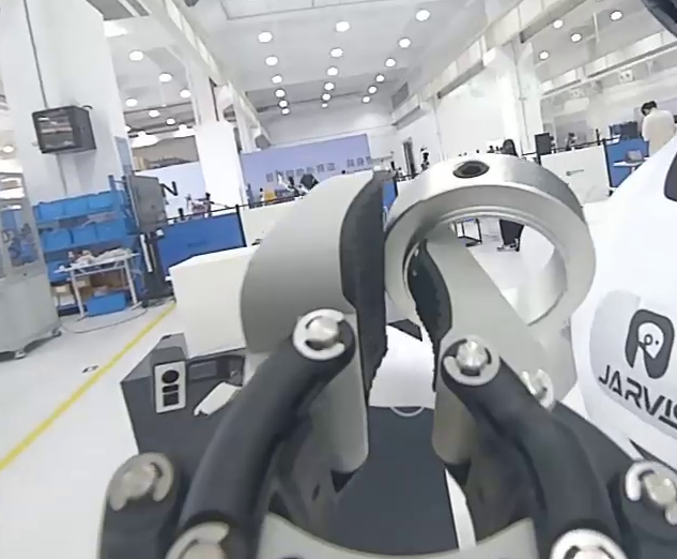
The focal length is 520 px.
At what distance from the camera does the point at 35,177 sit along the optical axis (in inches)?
236.90

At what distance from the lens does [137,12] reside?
6.776 m

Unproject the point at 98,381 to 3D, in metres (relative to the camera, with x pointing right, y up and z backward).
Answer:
(-1.909, -0.809, -4.371)

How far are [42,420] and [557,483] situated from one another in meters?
4.340

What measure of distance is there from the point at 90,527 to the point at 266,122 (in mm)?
6670

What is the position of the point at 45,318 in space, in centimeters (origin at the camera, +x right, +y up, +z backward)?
(-327.7, -42.8, -609.8)

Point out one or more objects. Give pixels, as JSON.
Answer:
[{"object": "large metal ring", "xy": [569, 257]}]

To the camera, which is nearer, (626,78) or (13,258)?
(13,258)

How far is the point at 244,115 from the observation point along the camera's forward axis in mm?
7984

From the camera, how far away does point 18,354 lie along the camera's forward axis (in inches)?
227.99

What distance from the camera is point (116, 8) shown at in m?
6.699

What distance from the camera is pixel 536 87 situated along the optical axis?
25.384 feet

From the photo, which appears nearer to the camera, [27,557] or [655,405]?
[655,405]

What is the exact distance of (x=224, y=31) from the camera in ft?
25.961

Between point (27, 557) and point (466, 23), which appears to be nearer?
point (27, 557)

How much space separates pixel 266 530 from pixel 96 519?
2792mm

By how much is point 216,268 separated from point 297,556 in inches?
51.39

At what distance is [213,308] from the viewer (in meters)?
1.340
